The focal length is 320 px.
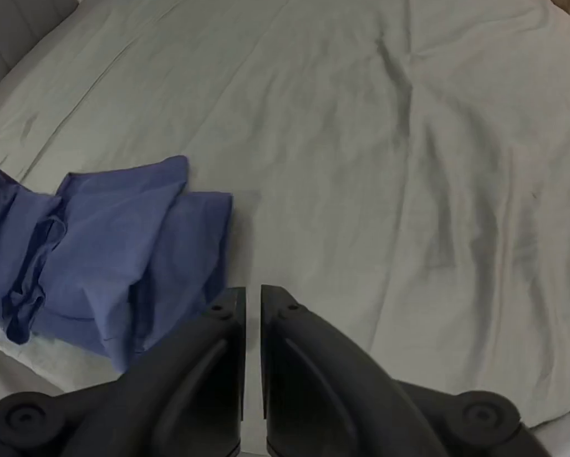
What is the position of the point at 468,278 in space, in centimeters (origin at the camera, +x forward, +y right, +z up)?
(21.5, 13.7, -4.3)

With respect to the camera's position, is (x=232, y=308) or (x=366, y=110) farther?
(x=366, y=110)

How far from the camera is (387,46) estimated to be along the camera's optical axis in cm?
35.1

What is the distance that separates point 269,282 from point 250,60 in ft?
0.982

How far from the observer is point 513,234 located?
0.726ft

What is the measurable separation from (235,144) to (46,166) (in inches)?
10.91

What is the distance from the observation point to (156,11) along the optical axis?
543 millimetres

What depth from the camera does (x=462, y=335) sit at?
19.7 centimetres

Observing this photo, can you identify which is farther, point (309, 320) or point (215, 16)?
point (215, 16)

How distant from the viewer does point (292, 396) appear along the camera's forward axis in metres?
0.084

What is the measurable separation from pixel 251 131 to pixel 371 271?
0.600ft

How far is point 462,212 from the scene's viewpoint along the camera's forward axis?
238 millimetres

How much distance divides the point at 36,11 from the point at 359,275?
3.981ft

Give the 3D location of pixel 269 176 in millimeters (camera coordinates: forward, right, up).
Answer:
(283, -14, 46)

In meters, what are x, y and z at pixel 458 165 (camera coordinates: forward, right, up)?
(0.258, 0.159, 0.049)

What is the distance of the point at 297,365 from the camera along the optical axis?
0.261ft

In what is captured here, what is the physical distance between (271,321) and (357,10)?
19.73 inches

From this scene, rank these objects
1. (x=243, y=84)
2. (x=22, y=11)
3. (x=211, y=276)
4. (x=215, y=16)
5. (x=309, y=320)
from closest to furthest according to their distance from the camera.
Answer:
1. (x=309, y=320)
2. (x=211, y=276)
3. (x=243, y=84)
4. (x=215, y=16)
5. (x=22, y=11)

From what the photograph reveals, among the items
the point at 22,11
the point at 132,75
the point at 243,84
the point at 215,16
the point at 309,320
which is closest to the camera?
the point at 309,320

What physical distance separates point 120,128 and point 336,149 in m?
0.272

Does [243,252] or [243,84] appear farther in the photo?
[243,84]

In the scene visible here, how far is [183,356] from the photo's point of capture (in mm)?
73

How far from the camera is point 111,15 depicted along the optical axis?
60.7 cm
